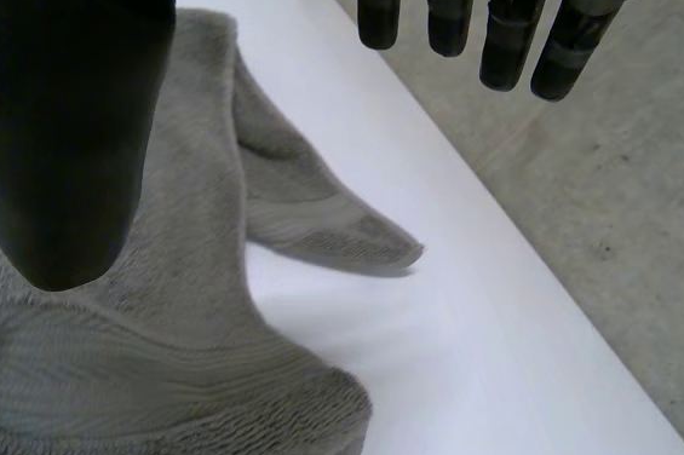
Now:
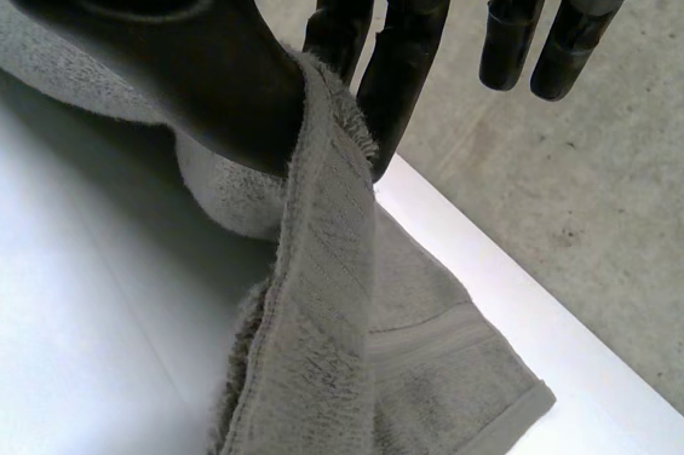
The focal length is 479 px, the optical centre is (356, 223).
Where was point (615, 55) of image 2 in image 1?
out of view
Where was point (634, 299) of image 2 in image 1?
[661, 324]
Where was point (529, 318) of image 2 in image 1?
[546, 328]
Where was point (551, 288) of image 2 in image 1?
[578, 298]
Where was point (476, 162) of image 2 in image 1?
[524, 161]
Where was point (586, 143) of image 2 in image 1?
[641, 159]
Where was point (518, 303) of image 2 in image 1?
[539, 310]
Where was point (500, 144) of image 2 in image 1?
[552, 146]
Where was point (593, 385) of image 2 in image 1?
[597, 403]
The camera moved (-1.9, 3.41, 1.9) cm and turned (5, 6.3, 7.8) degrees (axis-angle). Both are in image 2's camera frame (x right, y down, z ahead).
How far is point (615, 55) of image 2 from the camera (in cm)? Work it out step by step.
In image 1: out of view, so can't triangulate
Estimated depth ≈ 59.0 cm
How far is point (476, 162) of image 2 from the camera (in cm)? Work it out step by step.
In image 1: (524, 161)
Lens distortion: small
Corrected for the turn = (524, 161) rotated by (-5, -6.3, -7.8) degrees = (459, 186)
Shift in y = 186 − 162 = 24 px
Pixels from centre = 186 − 223 = -37 px
Depth = (focal length × move down − pixels from centre × move ahead) ÷ shift = (479 × 3.41 − (-37) × 1.9) ÷ 24 = (1633.39 − (-70.3)) ÷ 24 = 1703.69 ÷ 24 = 71.0 cm
